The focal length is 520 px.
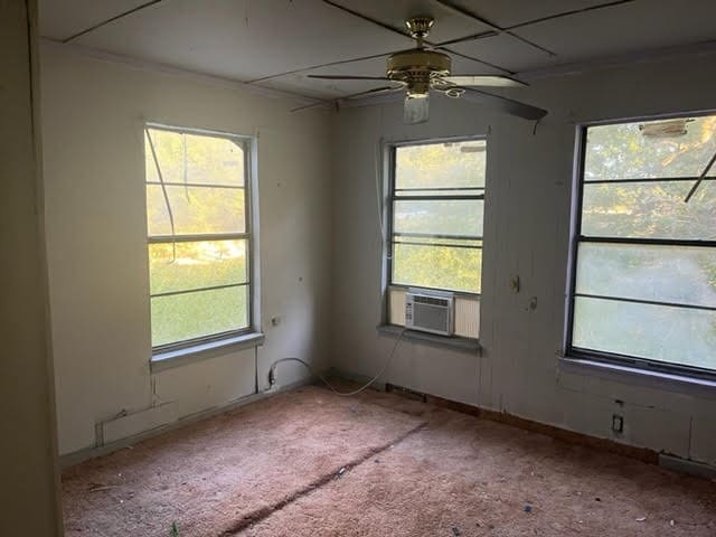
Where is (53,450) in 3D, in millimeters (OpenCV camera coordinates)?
(-703, 419, 1206)

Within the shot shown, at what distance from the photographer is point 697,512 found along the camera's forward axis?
2.81 metres

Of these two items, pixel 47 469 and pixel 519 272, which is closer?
pixel 47 469

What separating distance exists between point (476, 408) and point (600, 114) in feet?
7.59

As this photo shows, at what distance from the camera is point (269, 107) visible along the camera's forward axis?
13.9 feet

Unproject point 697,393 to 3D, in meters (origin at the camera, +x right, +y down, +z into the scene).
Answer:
(2.04, 0.75, 3.14)

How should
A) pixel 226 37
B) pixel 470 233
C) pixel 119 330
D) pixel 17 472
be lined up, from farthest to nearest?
pixel 470 233
pixel 119 330
pixel 226 37
pixel 17 472

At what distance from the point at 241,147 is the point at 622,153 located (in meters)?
2.77

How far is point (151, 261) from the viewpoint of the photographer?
364cm

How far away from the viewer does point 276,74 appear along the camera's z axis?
3689 millimetres

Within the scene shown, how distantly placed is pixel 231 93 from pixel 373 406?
2.70m

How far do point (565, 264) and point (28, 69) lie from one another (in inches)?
128

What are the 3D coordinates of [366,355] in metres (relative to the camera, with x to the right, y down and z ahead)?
(0.08, 0.79, 4.79)

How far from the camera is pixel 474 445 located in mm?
3596

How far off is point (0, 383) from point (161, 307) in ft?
8.85

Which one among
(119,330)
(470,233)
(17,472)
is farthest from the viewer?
(470,233)

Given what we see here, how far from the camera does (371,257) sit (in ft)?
15.2

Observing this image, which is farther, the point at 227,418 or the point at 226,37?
the point at 227,418

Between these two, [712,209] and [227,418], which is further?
[227,418]

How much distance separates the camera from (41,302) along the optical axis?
1167 millimetres

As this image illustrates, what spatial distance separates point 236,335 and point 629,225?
9.81 ft

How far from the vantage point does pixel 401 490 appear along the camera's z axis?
300 cm

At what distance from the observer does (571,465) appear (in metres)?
3.31
